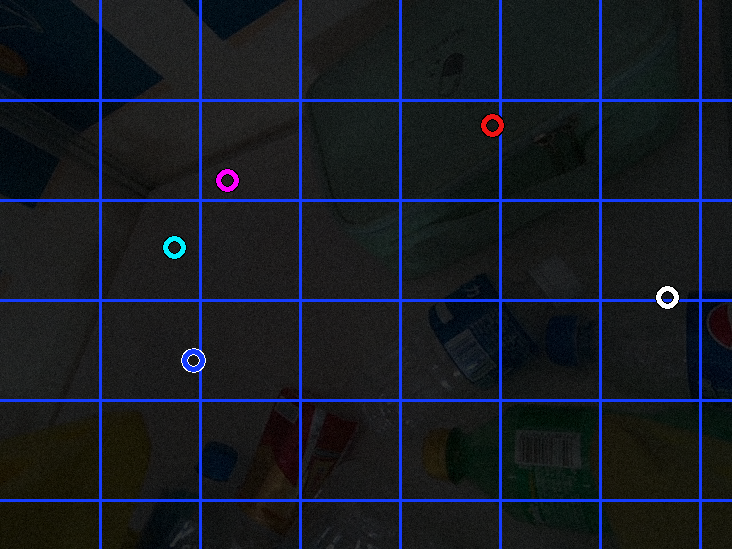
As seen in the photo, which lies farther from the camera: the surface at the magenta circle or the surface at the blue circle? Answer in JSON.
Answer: {"result": "surface at the magenta circle"}
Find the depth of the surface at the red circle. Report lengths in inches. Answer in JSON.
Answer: {"result_in": 11.4}
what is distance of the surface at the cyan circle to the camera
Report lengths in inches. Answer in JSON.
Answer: {"result_in": 25.9}
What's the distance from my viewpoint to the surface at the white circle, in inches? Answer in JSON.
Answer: {"result_in": 8.9}
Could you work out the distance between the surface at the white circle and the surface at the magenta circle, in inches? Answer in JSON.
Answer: {"result_in": 22.5}
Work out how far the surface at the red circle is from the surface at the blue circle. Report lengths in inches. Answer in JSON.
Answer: {"result_in": 16.1}
